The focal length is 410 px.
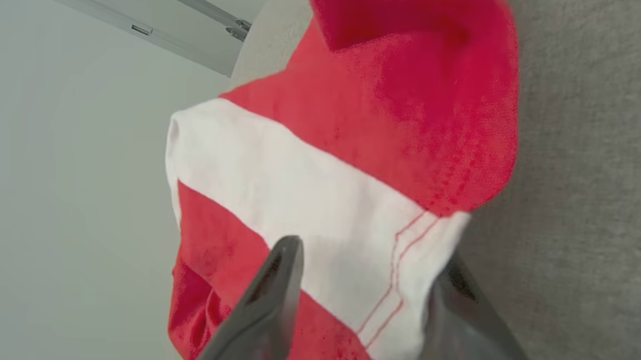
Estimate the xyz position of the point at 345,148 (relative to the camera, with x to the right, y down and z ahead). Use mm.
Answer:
(7, -8, 117)

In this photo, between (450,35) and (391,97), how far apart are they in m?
0.020

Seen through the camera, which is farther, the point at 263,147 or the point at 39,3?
the point at 39,3

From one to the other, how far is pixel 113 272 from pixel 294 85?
2.852 ft

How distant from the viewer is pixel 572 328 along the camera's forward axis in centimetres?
9.6

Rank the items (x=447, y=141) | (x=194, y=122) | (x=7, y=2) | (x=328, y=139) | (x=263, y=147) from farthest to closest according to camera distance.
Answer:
(x=7, y=2) > (x=194, y=122) > (x=263, y=147) > (x=328, y=139) > (x=447, y=141)

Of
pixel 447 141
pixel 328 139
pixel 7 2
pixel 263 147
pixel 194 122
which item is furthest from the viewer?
pixel 7 2

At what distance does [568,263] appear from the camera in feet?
0.333

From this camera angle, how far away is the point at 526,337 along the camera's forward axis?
0.343 ft

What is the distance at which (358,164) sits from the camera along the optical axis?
11.3cm

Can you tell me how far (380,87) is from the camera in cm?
11.0

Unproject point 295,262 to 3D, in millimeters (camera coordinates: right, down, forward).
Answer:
(-6, 21, 102)

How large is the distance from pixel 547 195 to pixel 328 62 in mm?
74

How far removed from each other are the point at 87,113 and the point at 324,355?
868 mm

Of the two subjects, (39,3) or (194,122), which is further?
(39,3)

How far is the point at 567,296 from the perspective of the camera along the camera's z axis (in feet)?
0.325

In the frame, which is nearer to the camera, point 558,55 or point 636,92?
point 636,92

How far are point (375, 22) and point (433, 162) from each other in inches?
1.57

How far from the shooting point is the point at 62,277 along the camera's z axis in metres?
0.824

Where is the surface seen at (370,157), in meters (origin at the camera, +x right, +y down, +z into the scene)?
(0.014, -0.006, 0.111)

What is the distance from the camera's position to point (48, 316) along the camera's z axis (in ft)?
2.666

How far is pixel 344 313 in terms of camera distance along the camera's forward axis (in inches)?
4.36

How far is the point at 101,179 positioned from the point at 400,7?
2.879ft
